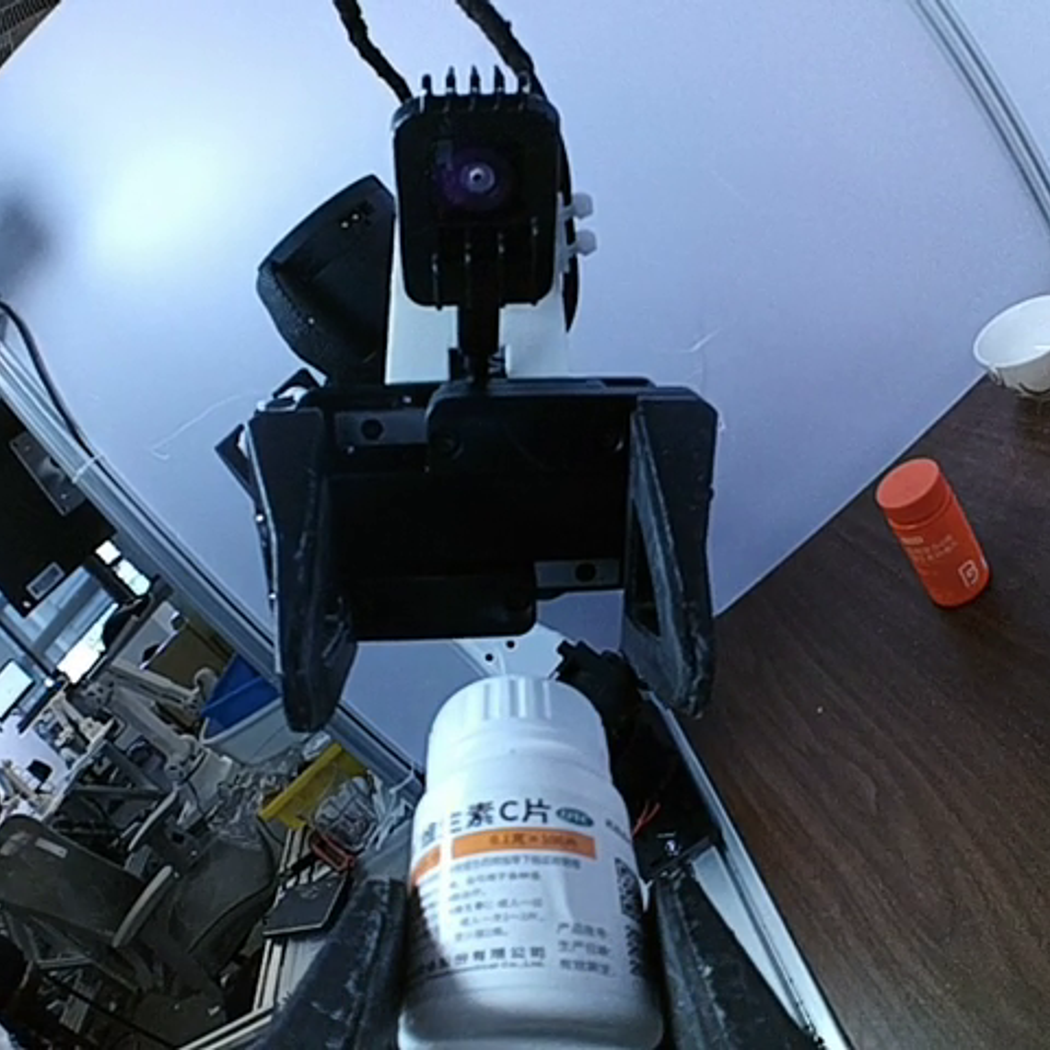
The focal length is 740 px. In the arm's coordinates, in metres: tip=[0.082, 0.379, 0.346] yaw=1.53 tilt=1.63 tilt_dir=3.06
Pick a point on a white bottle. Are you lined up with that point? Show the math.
White bottle: at (528, 957)
Spot straight below the gripper: (539, 917)
Offset right in the picture ≈ 0.008 m
Offset up in the picture ≈ -0.017 m
Picture right, in the arm's axes = (cos(yaw), sin(yaw)) = (cos(1.53), sin(1.53)) = (0.041, 0.999)
Picture up, in the arm's axes = (-sin(yaw), cos(yaw)) = (-0.999, 0.041)
Move = offset right × picture right + offset up × picture up = 0.008 × (0.041, 0.999) + (-0.017) × (-0.999, 0.041) = (0.017, 0.007) m
Target = tip + move = (0.082, 0.379) + (0.017, 0.007) = (0.099, 0.386) m
Distance to move = √(0.017² + 0.007²) = 0.018 m
Lined up (within 0.02 m)? 0.018 < 0.02, so yes
